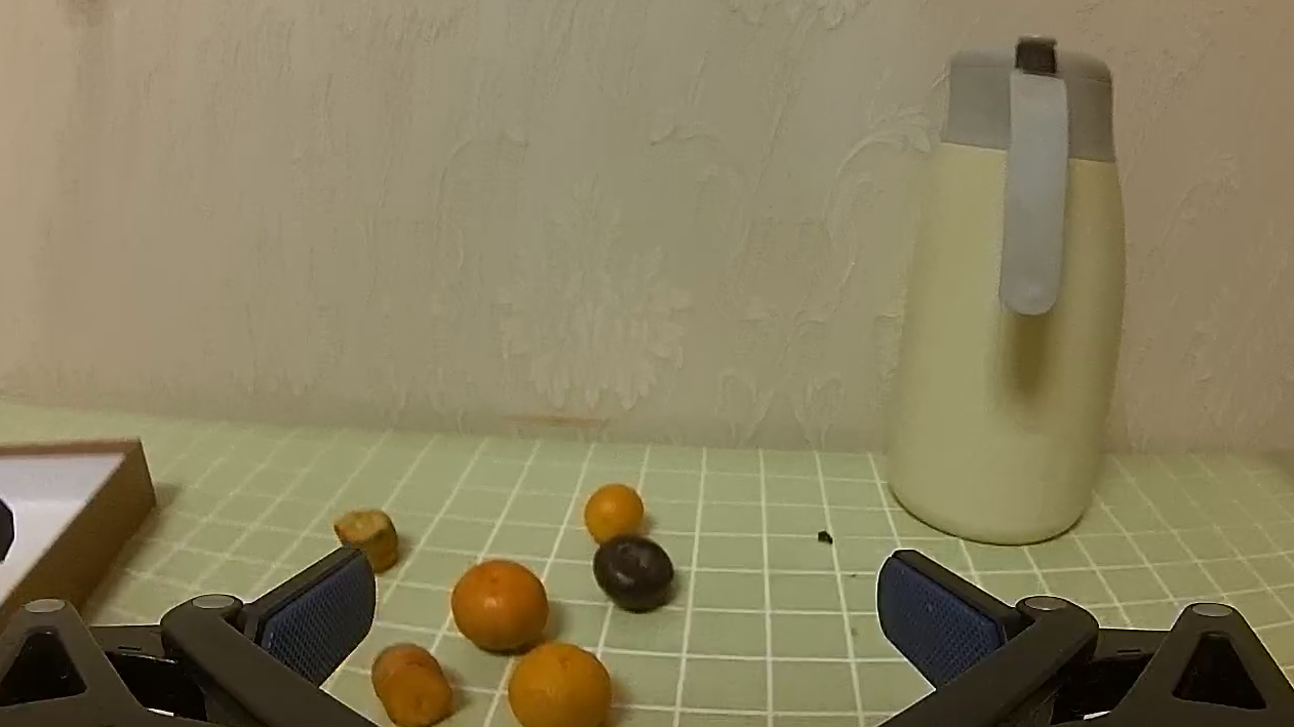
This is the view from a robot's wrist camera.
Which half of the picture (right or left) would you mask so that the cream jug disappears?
Right
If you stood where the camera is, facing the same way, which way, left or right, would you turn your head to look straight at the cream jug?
Right
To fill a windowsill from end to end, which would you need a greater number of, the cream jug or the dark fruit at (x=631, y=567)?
The dark fruit
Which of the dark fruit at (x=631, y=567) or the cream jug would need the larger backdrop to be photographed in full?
The cream jug
